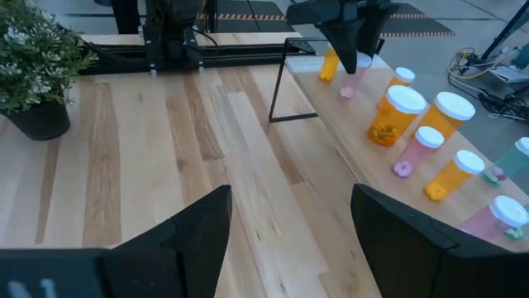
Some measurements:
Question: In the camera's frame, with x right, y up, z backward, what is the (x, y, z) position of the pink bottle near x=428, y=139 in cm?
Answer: 16.4, 1.2, -27.2

